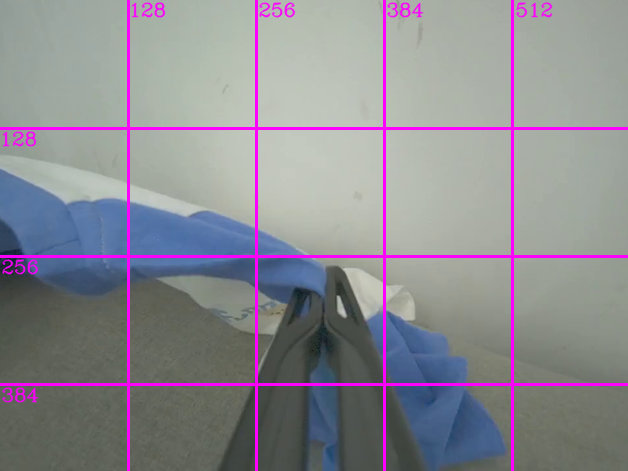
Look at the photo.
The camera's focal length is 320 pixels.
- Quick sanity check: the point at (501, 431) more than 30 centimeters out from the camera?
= Nope
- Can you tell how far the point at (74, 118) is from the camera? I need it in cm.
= 41
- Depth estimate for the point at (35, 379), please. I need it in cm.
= 21
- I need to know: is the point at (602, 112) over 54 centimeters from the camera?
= Nope
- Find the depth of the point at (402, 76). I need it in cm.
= 26
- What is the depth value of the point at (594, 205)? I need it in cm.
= 27
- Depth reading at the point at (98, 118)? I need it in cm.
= 40
